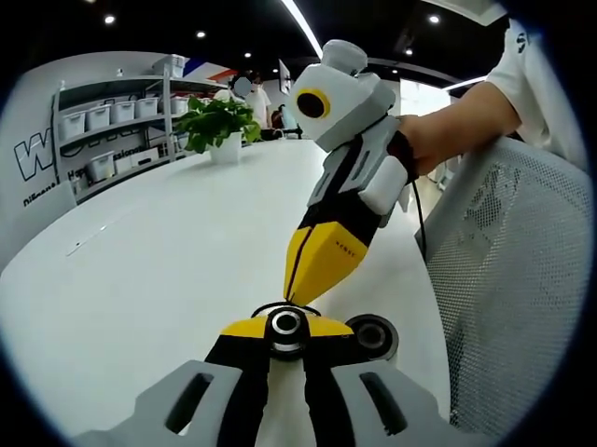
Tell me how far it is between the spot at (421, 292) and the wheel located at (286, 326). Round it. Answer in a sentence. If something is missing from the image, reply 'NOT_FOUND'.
The direct distance between the spot at (421, 292) and the wheel located at (286, 326) works out to 5 inches.

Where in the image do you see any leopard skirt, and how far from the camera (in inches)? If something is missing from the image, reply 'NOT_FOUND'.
NOT_FOUND

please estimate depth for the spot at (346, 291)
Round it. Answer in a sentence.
Relative to the camera, the spot at (346, 291) sits at a depth of 7 inches.

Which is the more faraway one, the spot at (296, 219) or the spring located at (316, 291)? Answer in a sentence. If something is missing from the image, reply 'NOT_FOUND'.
NOT_FOUND

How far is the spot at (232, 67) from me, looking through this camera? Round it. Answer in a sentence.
By my estimate, the spot at (232, 67) is 130 inches from the camera.

